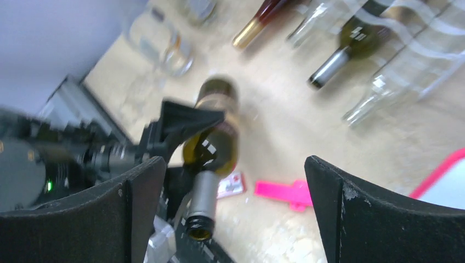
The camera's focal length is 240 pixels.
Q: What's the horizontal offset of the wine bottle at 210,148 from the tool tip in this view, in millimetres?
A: left by 31 millimetres
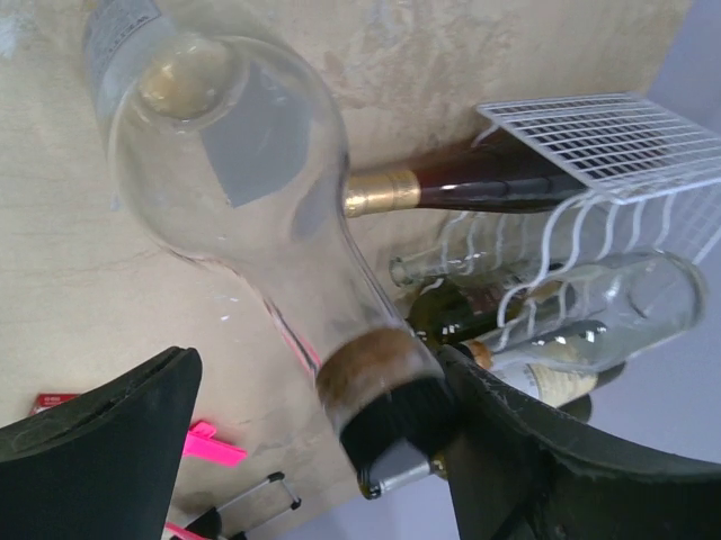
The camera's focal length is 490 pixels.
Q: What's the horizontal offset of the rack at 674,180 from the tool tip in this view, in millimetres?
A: right by 247 millimetres
